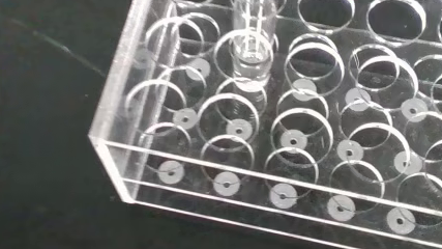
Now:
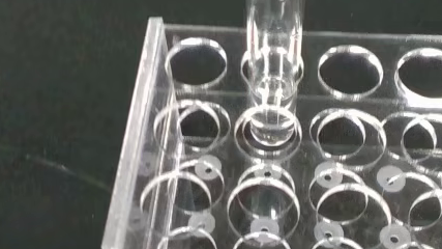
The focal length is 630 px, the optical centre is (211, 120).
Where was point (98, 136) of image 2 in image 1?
[102, 24]
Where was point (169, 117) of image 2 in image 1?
[162, 25]
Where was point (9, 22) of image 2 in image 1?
out of view
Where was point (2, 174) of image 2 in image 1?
[13, 48]
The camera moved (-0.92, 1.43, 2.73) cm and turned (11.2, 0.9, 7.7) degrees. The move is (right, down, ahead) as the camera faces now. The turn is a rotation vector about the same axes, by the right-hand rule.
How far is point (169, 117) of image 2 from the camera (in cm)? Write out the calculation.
Match in image 1: (162, 25)
Lens distortion: small
Without the rotation = (162, 25) rotated by (-11.2, -0.9, -7.7) degrees = (149, 156)
Disparity in y = 156 - 117 = 39 px
Pixels from centre = 156 - 120 = 36 px
Depth = (focal length × move down - pixels from centre × move ahead) / disparity = (630 × 1.43 - 36 × 2.73) / 39 = (900.9 - 98.28) / 39 = 802.62 / 39 = 20.6 cm
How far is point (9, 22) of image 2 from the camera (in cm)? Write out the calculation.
Match in image 1: out of view, so can't triangulate
Depth ≈ 31.4 cm
